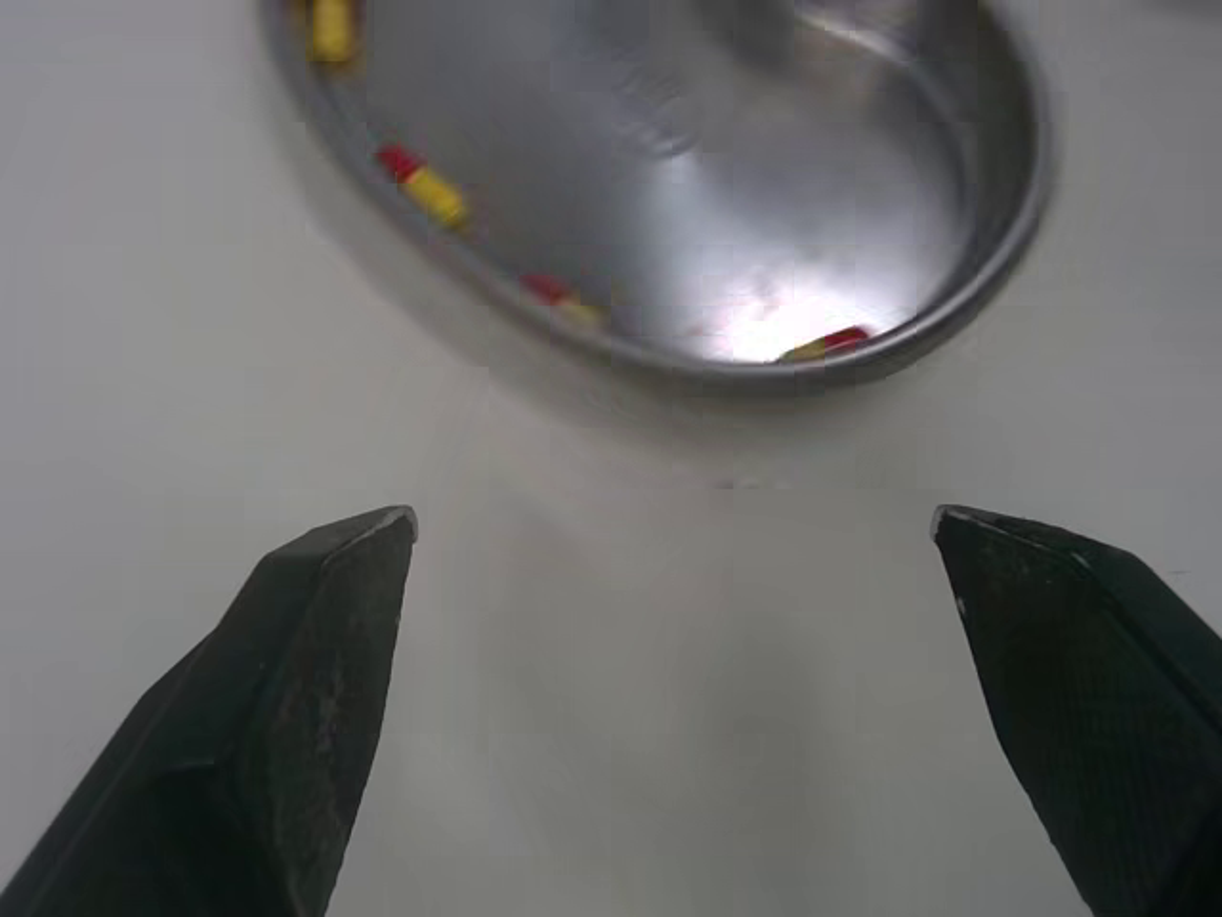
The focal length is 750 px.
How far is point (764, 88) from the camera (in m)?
0.169
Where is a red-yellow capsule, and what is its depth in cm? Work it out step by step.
Position in the image: (440, 190)
Endpoints: (382, 147), (466, 223)
Apparent size = √((466 − 382)² + (223 − 147)²) = 113 px
Actual size ≈ 2.5 cm
Distance = focal length × actual size / apparent size = 750 × 2.5 / 113 = 16.6 cm
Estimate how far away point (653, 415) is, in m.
0.152
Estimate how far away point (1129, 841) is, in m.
0.065
